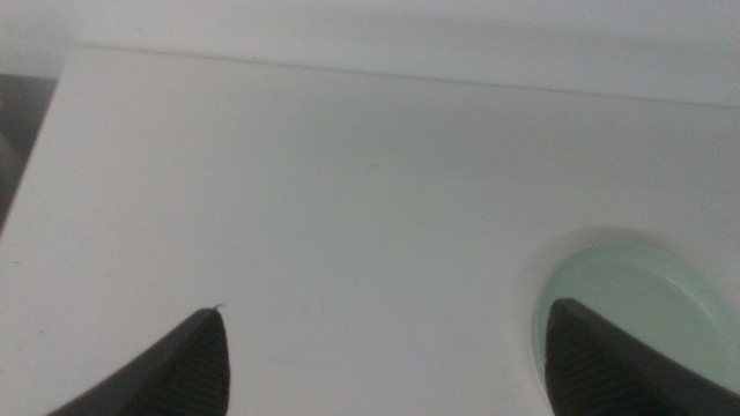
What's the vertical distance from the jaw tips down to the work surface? 287 mm
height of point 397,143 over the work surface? 0 mm
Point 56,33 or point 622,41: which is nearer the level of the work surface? Point 56,33
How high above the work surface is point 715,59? 72 mm
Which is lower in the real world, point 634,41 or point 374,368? Point 374,368
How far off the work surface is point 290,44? 38 mm
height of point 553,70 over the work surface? 36 mm
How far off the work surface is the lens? 403 mm
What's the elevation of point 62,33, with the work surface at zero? 27 mm
